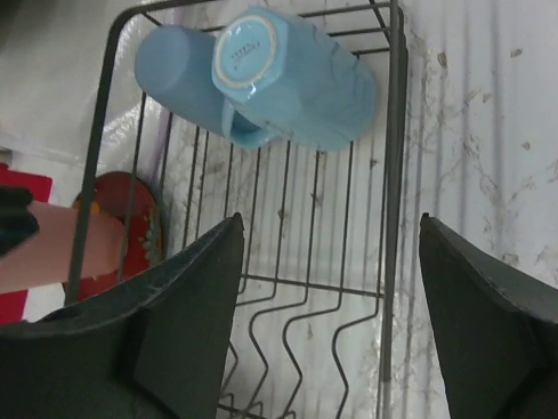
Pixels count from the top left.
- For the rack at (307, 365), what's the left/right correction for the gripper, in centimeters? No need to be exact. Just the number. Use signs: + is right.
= -2
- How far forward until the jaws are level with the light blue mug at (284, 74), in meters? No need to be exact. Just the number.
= 0.13
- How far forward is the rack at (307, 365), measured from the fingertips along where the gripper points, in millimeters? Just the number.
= 32
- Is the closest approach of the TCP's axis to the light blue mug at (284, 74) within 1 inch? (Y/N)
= N
